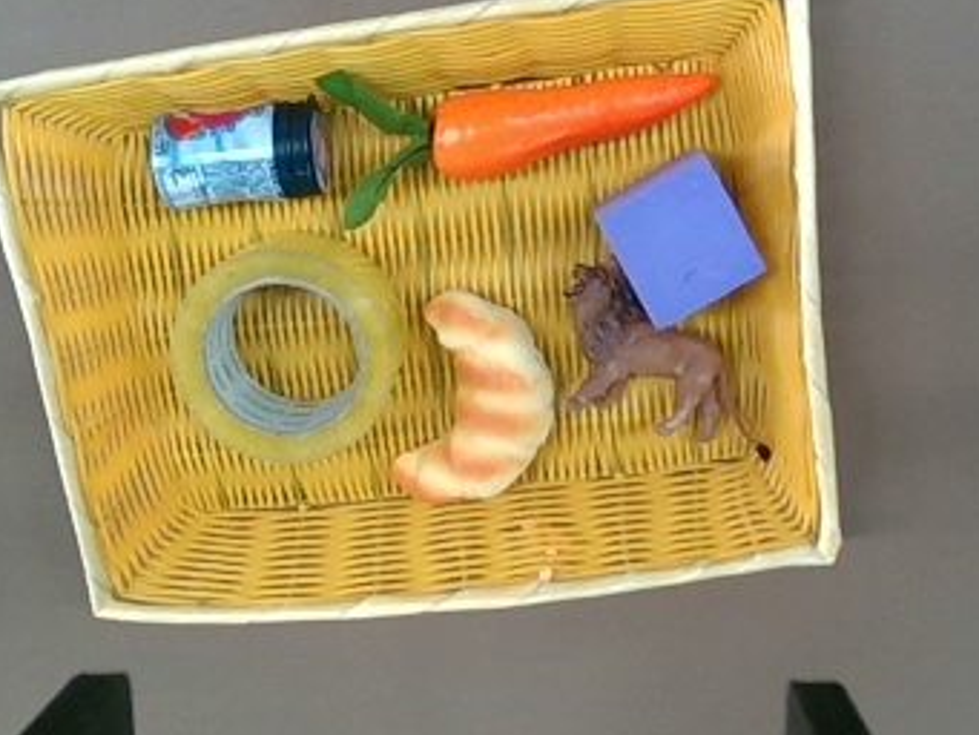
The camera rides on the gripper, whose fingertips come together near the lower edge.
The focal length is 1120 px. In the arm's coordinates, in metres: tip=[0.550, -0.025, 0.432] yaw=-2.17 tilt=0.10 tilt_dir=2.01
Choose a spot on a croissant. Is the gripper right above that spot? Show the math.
Croissant: pixel (509, 391)
Going straight down, the gripper lands at: (558, 249)
Gap right in the image ≈ -0.025 m
Gap up in the image ≈ -0.068 m
Image right, in the arm's axes = (cos(yaw), sin(yaw)) = (cos(-2.17), sin(-2.17)) = (-0.564, -0.826)
Image up, in the arm's axes = (-sin(yaw), cos(yaw)) = (0.826, -0.564)
Move = gap right × image right + gap up × image up = -0.025 × (-0.564, -0.826) + (-0.068) × (0.826, -0.564) = (-0.042, 0.059) m
New position = tip + move = (0.550, -0.025) + (-0.042, 0.059) = (0.508, 0.034) m
Length of the move = √((-0.042)² + 0.059²) = 0.072 m
Lined up (within 0.02 m)? 0.072 ≥ 0.02, so no
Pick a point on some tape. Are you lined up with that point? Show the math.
Tape: pixel (265, 426)
Going straight down, the gripper lands at: (558, 249)
Gap right in the image ≈ -0.150 m
Gap up in the image ≈ -0.085 m
Image right, in the arm's axes = (cos(yaw), sin(yaw)) = (cos(-2.17), sin(-2.17)) = (-0.564, -0.826)
Image up, in the arm's axes = (-sin(yaw), cos(yaw)) = (0.826, -0.564)
Move = gap right × image right + gap up × image up = -0.150 × (-0.564, -0.826) + (-0.085) × (0.826, -0.564) = (0.014, 0.172) m
New position = tip + move = (0.550, -0.025) + (0.014, 0.172) = (0.564, 0.147) m
Length of the move = √(0.014² + 0.172²) = 0.173 m
Lined up (within 0.02 m)? 0.173 ≥ 0.02, so no
